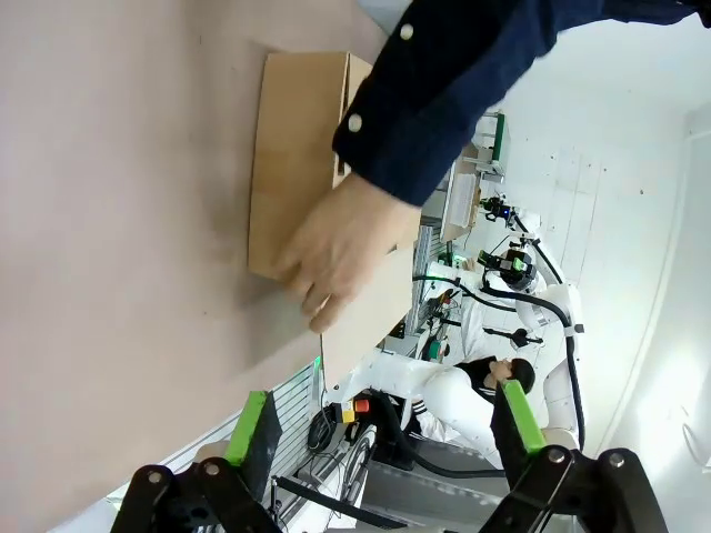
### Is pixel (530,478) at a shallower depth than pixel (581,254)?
yes

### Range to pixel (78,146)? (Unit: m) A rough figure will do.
approx. 0.23 m

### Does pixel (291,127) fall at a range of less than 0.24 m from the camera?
no

